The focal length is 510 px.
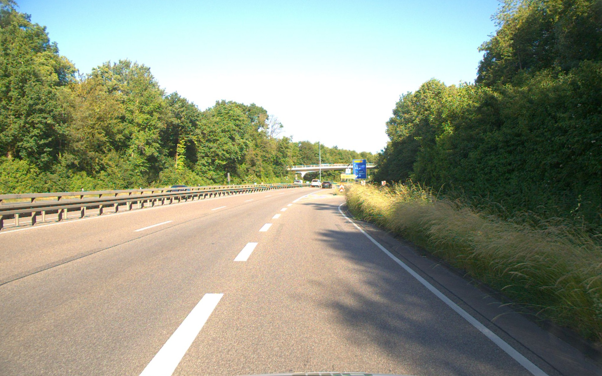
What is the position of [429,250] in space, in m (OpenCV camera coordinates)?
(2.70, 1.36, 11.05)

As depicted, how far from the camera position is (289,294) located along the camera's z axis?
22.9ft

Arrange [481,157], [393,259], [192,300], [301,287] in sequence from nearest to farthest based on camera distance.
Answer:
1. [192,300]
2. [301,287]
3. [393,259]
4. [481,157]

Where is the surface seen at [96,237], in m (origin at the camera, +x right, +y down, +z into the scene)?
(-5.53, 1.33, 13.34)

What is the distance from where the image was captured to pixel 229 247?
11743 millimetres

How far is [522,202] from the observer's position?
48.6ft

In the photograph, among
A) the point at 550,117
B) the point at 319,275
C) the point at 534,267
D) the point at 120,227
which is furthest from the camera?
the point at 120,227

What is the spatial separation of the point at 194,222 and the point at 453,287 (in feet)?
41.7

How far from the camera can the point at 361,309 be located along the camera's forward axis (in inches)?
243

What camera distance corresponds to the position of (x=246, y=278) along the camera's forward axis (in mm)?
8136

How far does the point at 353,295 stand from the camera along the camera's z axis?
7012mm

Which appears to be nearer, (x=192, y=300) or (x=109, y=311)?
(x=109, y=311)

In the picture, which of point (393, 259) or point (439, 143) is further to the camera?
point (439, 143)

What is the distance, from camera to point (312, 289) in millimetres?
7305

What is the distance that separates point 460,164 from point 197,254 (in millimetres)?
14420

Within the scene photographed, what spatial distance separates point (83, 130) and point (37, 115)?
1590 cm

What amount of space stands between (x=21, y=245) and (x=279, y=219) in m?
11.0

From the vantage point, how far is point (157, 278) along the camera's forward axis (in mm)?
8004

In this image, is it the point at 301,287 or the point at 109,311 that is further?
the point at 301,287

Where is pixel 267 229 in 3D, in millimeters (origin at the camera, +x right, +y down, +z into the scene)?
(-1251, 1376, 16375)

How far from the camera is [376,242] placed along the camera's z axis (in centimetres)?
1331

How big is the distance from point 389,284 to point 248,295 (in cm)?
222

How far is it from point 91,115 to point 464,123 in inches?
1963
